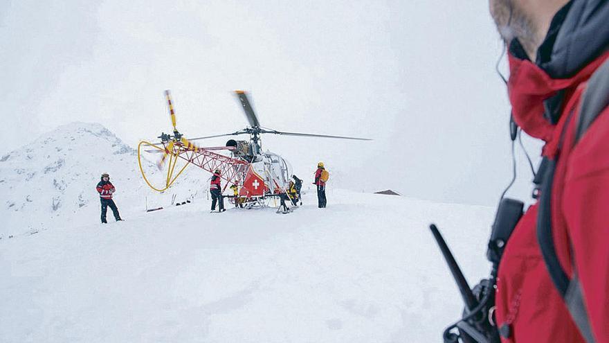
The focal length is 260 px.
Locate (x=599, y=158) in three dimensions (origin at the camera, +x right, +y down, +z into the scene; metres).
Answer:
(0.48, -0.02, 0.42)

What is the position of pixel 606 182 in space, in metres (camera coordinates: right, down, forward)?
(0.48, 0.02, 0.41)

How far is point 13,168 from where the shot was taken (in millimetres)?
59875

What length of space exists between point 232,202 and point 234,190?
0.62 m

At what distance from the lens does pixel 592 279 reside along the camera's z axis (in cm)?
45

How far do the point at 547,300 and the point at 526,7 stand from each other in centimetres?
91

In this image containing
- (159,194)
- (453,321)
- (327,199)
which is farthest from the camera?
(159,194)

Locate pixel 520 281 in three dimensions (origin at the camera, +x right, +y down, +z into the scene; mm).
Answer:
(673, 344, 813)

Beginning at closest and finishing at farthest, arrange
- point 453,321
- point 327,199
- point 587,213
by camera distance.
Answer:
1. point 587,213
2. point 453,321
3. point 327,199

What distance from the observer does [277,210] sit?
9641 millimetres

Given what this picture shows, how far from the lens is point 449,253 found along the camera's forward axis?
1.32m

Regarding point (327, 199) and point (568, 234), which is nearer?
point (568, 234)

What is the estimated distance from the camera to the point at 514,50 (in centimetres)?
103

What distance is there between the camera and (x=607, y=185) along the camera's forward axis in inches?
16.1

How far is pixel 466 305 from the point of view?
1218mm

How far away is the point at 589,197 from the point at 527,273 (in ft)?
1.52

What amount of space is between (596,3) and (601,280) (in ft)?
2.05

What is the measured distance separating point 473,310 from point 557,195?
2.60 feet

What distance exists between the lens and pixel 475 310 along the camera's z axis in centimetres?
112

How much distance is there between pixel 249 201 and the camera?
1062cm

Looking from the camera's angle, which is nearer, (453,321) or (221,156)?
(453,321)

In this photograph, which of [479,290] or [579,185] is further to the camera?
[479,290]

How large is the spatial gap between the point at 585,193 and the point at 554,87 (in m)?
0.43
